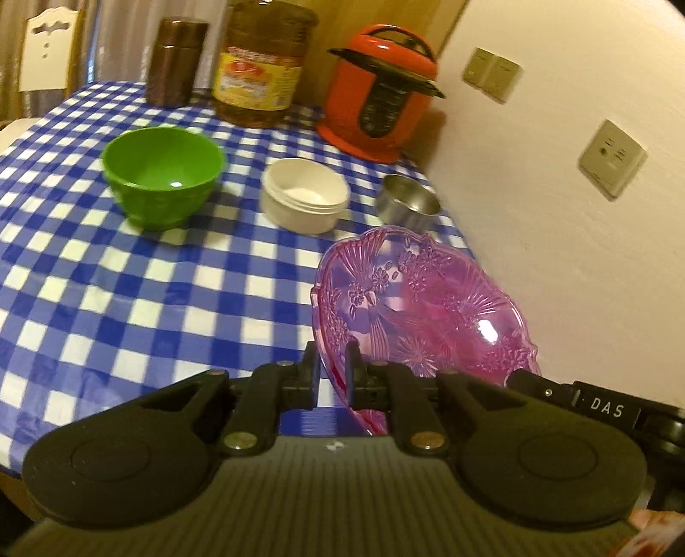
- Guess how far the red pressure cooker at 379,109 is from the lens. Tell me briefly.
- The red pressure cooker at 379,109 lies at roughly 545 millimetres from the camera.
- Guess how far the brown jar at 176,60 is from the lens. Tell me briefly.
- The brown jar at 176,60 lies at roughly 477 millimetres from the camera.
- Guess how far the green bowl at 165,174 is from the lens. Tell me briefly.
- The green bowl at 165,174 lies at roughly 365 millimetres from the camera.
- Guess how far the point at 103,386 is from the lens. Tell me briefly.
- The point at 103,386 lies at roughly 195 millimetres from the camera.
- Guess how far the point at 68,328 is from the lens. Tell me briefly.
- The point at 68,328 lies at roughly 208 millimetres from the camera.
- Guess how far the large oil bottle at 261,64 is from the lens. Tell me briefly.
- The large oil bottle at 261,64 lies at roughly 478 millimetres from the camera.
